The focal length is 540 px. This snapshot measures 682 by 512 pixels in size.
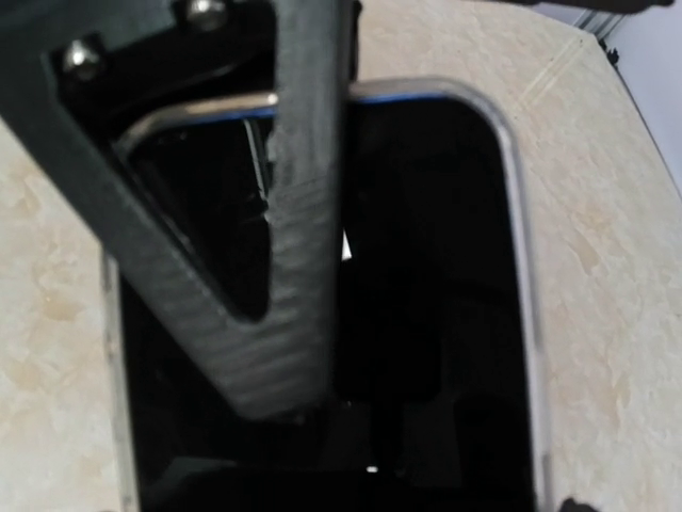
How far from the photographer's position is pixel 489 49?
1.657 ft

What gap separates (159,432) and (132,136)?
0.173 feet

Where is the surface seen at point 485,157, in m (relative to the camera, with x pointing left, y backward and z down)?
(-0.025, -0.087, -0.016)

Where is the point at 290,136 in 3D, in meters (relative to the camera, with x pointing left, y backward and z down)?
(0.007, -0.078, -0.018)

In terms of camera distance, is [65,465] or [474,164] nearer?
[474,164]

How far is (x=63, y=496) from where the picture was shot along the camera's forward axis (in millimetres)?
208

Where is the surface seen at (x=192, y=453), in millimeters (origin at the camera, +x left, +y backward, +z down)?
(25, -89, 34)

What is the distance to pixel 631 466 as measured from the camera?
1.073 feet

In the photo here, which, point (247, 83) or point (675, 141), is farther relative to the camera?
point (675, 141)

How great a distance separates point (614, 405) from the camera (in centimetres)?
34.6

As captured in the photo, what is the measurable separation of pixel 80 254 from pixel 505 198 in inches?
9.36

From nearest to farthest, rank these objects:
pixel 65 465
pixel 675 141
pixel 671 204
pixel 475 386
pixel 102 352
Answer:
pixel 475 386 < pixel 65 465 < pixel 102 352 < pixel 671 204 < pixel 675 141

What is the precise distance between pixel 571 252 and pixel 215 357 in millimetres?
381

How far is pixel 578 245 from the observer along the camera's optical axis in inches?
16.16

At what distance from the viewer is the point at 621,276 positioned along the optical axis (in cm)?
41.4

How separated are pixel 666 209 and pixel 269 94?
20.75 inches

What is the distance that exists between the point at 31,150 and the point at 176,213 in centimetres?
2.6

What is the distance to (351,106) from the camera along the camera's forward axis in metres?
0.088

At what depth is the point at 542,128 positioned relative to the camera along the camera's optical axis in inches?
18.53

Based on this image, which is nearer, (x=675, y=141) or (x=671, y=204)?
(x=671, y=204)

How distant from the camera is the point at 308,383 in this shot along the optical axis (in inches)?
3.21

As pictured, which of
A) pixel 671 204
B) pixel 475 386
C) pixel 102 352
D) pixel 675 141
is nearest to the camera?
pixel 475 386

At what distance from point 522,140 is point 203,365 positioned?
1.401 ft
